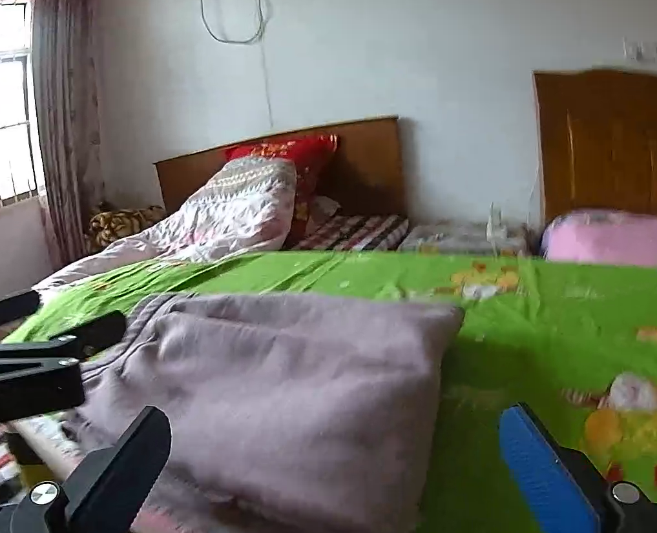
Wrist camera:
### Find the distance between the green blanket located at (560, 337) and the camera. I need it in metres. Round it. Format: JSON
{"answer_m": 0.4}

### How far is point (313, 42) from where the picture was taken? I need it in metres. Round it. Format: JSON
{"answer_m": 1.7}

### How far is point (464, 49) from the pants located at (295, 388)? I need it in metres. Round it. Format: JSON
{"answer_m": 1.7}

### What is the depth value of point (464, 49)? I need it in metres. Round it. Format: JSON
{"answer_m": 1.5}

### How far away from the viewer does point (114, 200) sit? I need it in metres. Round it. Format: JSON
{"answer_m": 2.6}

